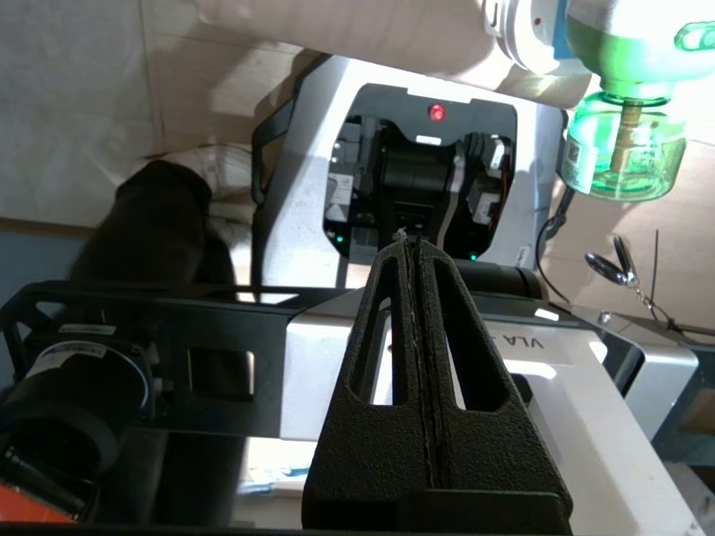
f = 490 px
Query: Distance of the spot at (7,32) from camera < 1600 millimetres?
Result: yep
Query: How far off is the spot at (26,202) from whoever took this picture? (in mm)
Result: Depth: 1207 millimetres.
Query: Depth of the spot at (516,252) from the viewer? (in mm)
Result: The camera is 979 millimetres from the spot at (516,252).
